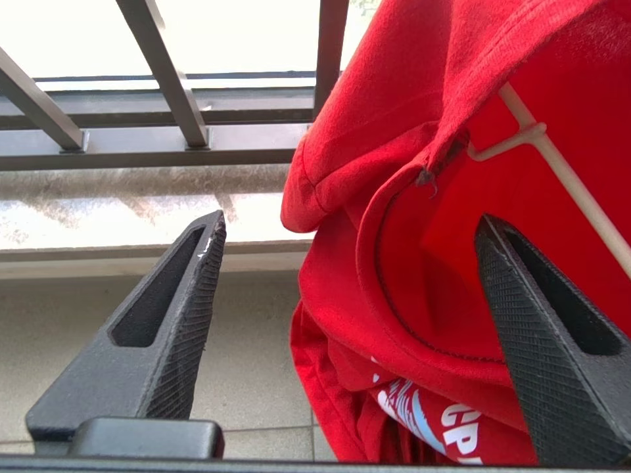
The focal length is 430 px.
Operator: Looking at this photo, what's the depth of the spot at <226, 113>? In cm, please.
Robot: 46.7 cm
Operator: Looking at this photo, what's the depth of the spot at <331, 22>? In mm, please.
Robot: 312 mm
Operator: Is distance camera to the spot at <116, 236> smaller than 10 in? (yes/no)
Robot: no
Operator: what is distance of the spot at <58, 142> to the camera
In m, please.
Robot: 0.429 m
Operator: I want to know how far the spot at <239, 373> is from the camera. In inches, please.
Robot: 28.0 in
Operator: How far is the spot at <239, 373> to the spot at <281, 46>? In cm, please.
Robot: 51.0 cm
